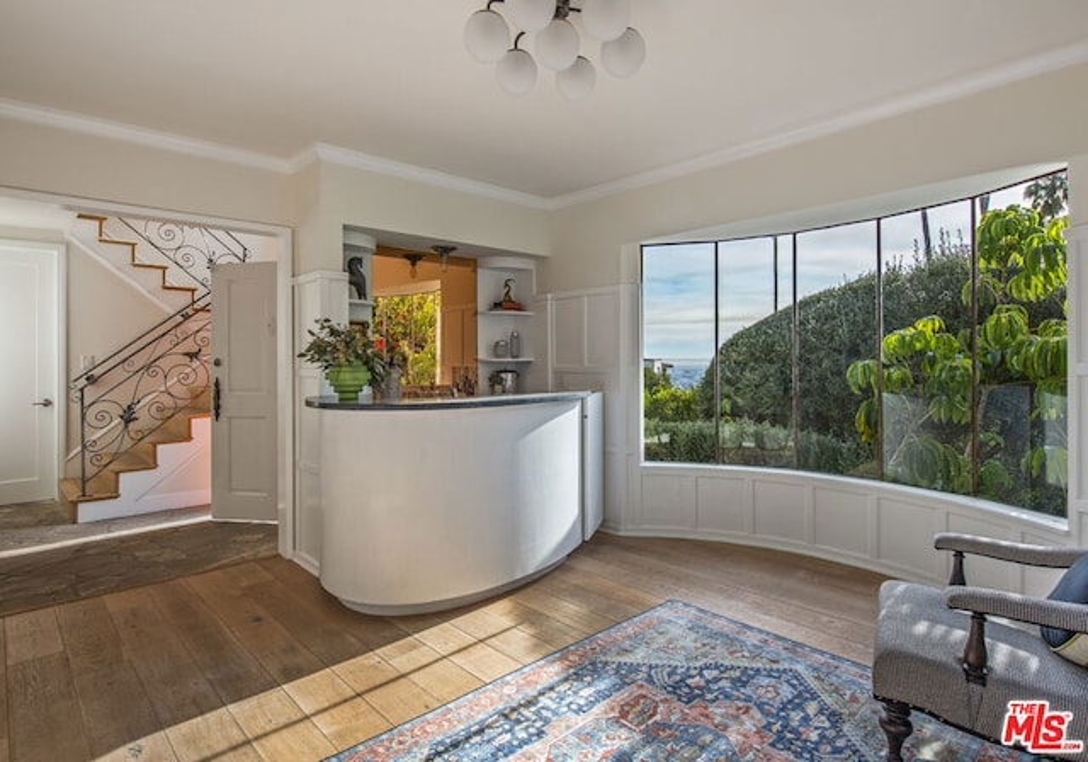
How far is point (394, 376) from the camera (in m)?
3.85
